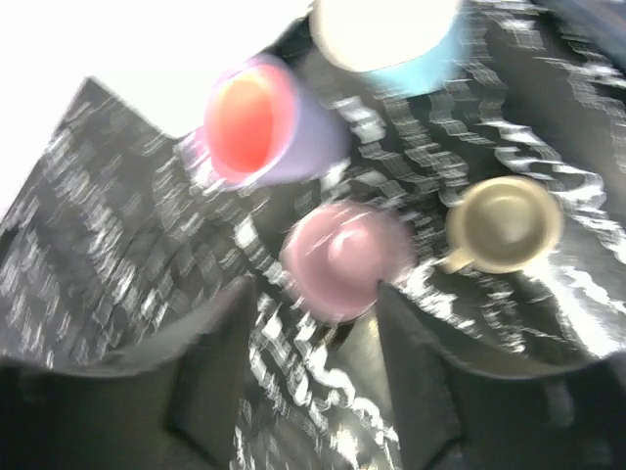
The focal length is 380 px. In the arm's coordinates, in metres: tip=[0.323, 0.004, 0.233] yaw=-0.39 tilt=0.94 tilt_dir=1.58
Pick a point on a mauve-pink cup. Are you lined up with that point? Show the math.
Mauve-pink cup: at (350, 245)
Going straight down, the gripper lands at: (431, 253)
Offset right in the image ≈ -0.046 m
Offset up in the image ≈ 0.010 m
Image right, in the arm's axes = (cos(yaw), sin(yaw)) = (cos(-0.39), sin(-0.39)) = (0.925, -0.380)
Image up, in the arm's axes = (-sin(yaw), cos(yaw)) = (0.380, 0.925)
Move = offset right × image right + offset up × image up = -0.046 × (0.925, -0.380) + 0.010 × (0.380, 0.925) = (-0.039, 0.027) m
Target = tip + move = (0.323, 0.004) + (-0.039, 0.027) = (0.284, 0.031) m
Length of the move = √((-0.039)² + 0.027²) = 0.047 m
Lined up (within 0.02 m)? 0.047 ≥ 0.02, so no
